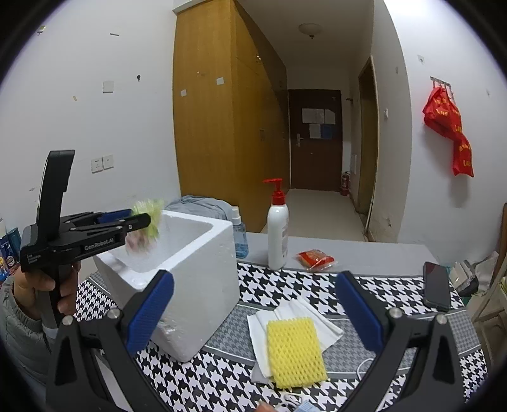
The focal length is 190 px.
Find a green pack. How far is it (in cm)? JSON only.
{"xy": [153, 229], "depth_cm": 23.2}
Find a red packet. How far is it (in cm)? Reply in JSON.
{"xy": [315, 258], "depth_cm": 41.8}
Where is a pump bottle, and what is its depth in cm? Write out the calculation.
Pixel: (277, 234)
Edge pixels: (266, 224), (288, 223)
Size in the image = sqrt((288 - 266)^2 + (224 - 223)^2) = 22 px
Actual size ≈ 4.6 cm
Distance = focal length * actual size / size in the image = 190 * 4.6 / 22 = 39.7 cm
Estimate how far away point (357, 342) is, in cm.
22.4
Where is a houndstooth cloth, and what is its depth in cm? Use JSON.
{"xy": [285, 285], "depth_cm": 37.7}
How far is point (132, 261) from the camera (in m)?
0.295
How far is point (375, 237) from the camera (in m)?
1.693
